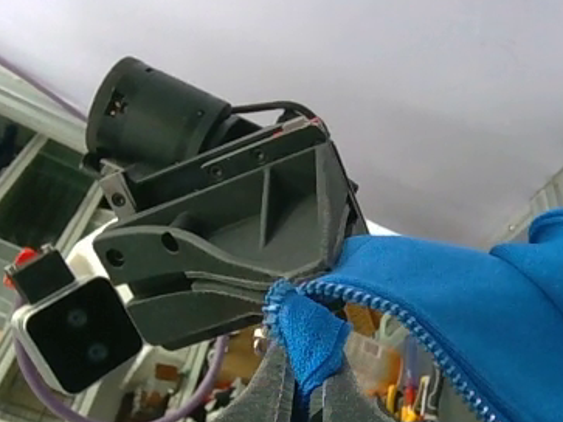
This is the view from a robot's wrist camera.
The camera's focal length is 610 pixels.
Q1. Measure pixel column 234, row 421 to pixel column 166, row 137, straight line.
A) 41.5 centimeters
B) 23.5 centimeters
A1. B

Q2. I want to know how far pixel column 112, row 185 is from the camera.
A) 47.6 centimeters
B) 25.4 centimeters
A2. B

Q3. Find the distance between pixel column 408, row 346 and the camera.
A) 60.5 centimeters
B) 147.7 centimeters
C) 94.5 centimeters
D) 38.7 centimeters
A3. C

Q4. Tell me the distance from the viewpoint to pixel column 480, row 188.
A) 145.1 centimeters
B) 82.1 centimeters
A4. B

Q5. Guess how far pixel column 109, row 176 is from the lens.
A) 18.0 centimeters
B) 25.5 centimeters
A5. B

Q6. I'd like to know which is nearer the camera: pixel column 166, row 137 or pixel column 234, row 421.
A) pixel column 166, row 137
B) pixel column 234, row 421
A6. B

